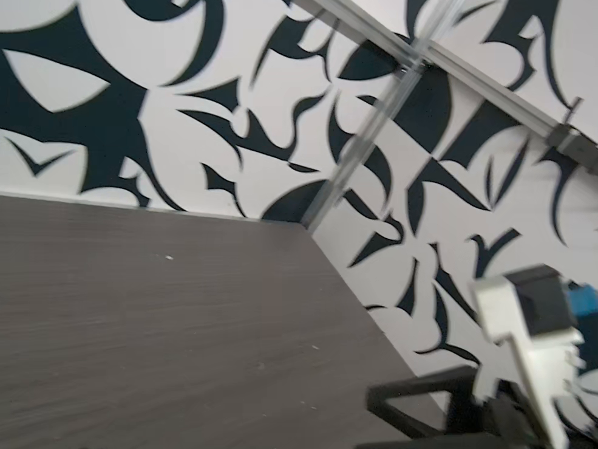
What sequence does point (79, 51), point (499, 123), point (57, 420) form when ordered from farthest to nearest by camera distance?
point (499, 123), point (79, 51), point (57, 420)

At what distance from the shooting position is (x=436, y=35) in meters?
0.827

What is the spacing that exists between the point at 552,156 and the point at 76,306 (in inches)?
29.22

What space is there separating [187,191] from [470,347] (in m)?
0.594

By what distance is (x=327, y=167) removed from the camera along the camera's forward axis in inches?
37.22

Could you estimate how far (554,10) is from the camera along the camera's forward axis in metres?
0.703

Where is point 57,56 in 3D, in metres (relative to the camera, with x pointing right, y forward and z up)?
(-0.304, 0.518, 0.197)

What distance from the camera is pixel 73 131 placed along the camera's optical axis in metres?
0.581

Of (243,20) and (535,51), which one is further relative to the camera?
(535,51)

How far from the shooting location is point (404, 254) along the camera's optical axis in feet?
2.823

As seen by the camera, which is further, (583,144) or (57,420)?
(583,144)

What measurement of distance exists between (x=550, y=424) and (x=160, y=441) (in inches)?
13.88

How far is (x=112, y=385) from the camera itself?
424 mm

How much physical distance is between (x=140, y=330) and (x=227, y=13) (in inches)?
17.01

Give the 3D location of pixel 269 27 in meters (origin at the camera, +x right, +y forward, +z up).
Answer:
(-0.046, 0.657, 0.290)

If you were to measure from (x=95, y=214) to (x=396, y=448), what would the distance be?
552 mm

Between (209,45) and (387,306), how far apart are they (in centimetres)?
58.8

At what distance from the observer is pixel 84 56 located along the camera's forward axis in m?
0.535

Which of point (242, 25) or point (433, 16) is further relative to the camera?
point (433, 16)

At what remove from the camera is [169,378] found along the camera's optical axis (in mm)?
467

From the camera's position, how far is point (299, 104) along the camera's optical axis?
78.6 centimetres

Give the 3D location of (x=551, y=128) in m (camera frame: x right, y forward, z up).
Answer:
(0.410, 0.671, 0.144)

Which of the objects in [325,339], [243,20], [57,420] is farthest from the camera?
[325,339]
